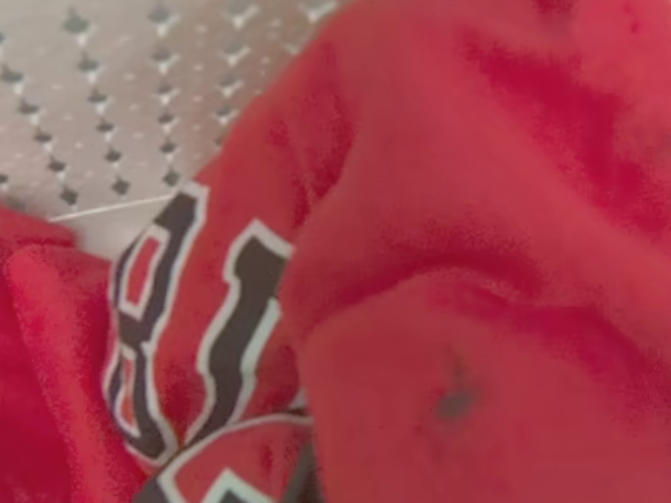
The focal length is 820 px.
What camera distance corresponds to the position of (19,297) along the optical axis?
0.585 ft

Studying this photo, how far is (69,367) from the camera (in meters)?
0.175

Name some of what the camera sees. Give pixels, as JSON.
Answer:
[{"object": "red jersey", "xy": [525, 275]}]

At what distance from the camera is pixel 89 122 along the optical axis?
16.9 cm

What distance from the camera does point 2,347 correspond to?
17.6cm

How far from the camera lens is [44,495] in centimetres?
17.4

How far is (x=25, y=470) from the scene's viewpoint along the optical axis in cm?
17.3

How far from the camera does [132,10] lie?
0.448 ft
